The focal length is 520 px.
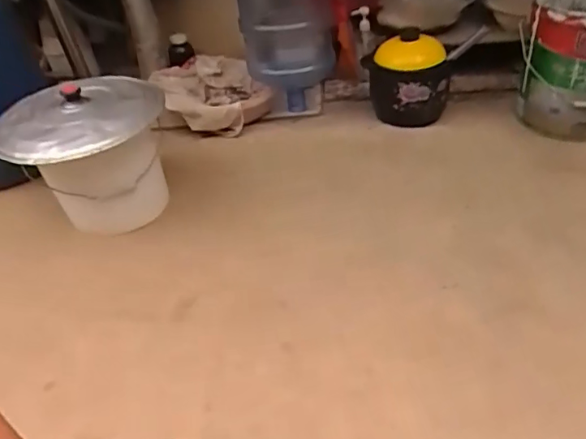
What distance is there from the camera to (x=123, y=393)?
91.9cm

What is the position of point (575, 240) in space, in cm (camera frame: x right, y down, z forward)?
(59.1, 4.4, 103.1)

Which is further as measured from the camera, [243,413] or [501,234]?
[501,234]

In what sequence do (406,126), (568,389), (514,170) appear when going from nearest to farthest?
(568,389), (514,170), (406,126)

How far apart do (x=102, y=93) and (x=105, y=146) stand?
11.24 inches

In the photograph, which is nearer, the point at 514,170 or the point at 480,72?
the point at 514,170

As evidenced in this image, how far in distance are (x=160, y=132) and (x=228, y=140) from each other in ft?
0.837

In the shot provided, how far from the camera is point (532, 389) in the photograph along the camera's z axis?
0.814m

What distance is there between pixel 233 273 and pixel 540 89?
2.983ft

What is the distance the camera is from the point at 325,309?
38.46 inches

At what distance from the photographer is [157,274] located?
111.1cm

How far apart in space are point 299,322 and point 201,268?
248 millimetres

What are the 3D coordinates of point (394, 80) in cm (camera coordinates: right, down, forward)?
(27.0, -36.5, 134.5)

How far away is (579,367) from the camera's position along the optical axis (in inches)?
32.91

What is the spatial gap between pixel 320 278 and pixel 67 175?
55.4cm

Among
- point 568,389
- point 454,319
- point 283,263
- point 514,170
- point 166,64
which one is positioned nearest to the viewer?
point 568,389

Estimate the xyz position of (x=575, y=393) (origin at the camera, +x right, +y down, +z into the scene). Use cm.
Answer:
(46.0, 28.4, 80.2)

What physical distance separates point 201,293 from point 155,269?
5.73 inches

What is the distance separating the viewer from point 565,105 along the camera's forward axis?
127.1cm

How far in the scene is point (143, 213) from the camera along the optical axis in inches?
47.73

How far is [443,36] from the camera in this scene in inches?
59.83

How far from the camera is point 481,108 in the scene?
4.902ft

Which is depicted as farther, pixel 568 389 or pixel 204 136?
pixel 204 136
